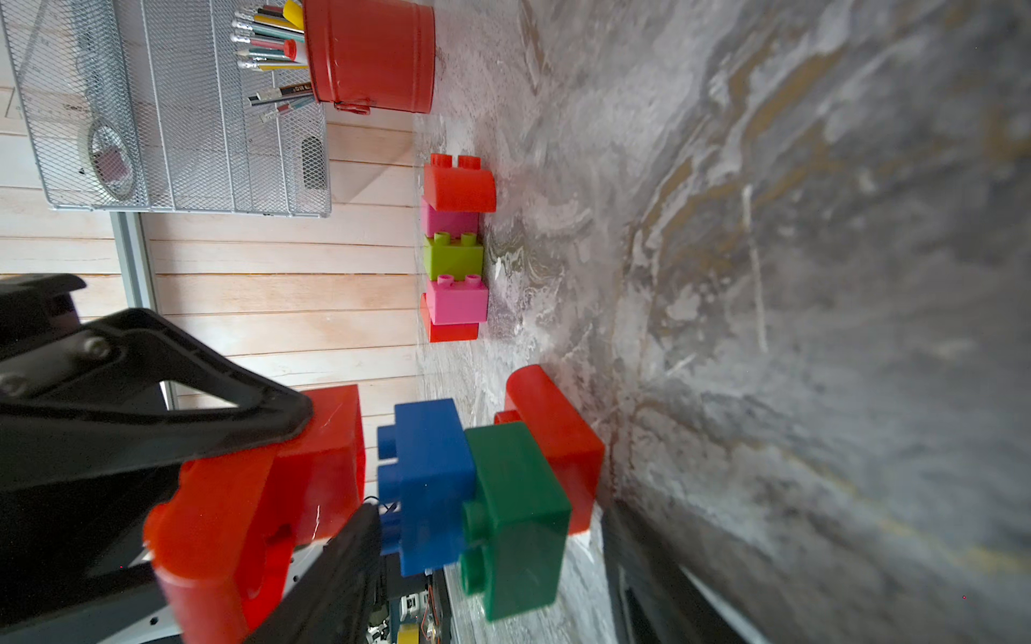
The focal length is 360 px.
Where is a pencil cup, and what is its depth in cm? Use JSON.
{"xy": [371, 55], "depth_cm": 34.1}
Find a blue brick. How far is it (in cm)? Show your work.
Pixel: (430, 478)
Edge pixels: (379, 492), (475, 481)
Apparent size = √((475 - 379)² + (492 - 481)²) = 97 px
Real size ≈ 2.3 cm
Distance = focal length × real size / apparent size = 360 × 2.3 / 97 = 8.5 cm
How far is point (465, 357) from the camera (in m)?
0.282
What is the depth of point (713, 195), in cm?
6.8
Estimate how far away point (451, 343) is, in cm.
33.3
